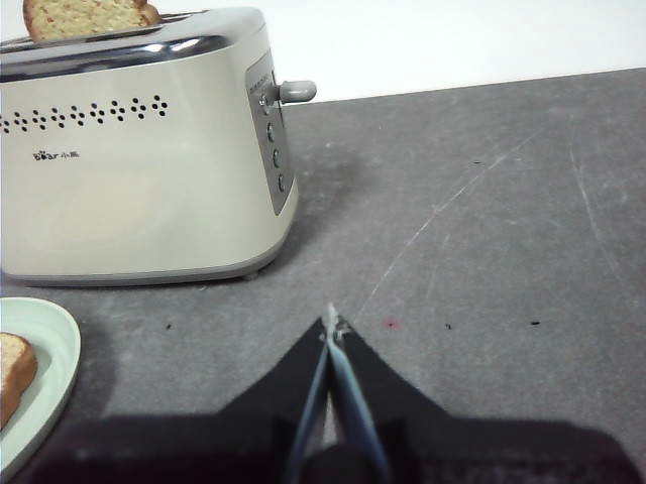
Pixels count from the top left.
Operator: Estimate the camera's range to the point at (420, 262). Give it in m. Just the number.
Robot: 0.356
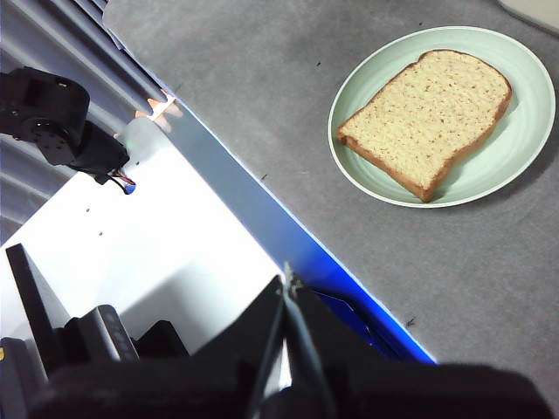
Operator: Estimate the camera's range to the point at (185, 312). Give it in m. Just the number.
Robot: 0.416
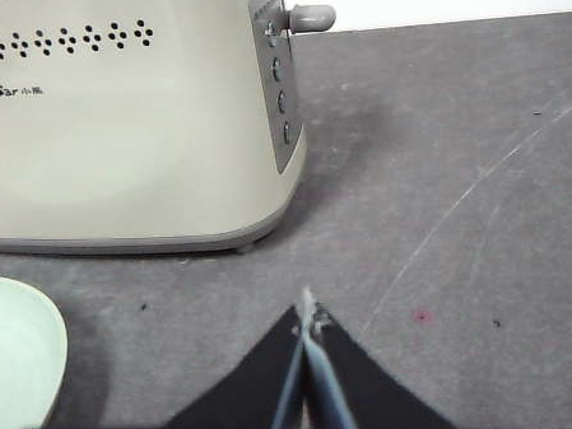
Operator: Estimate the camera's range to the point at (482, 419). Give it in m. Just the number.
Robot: 0.243
